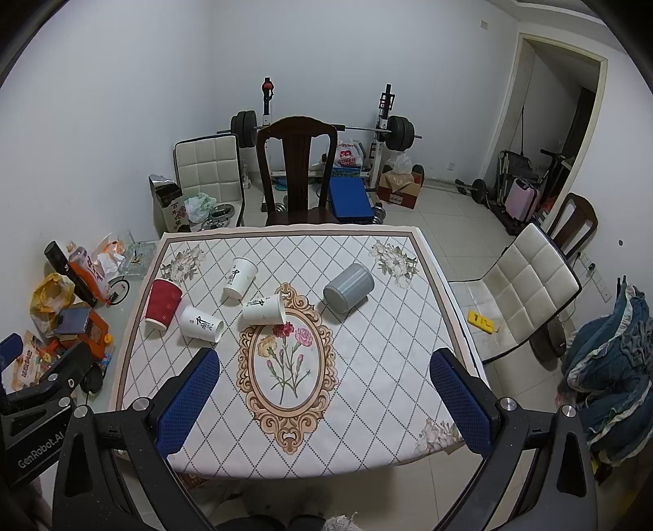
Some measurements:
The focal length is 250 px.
- the grey cup at (354, 282) depth (from camera) (centimeters): 57
- width of the grey cup at (354, 282) (centimeters): 8
- the grey cup at (354, 282) maximum length (centimeters): 12
- d(the grey cup at (354, 282), the red paper cup at (166, 293)) (centimeters): 46
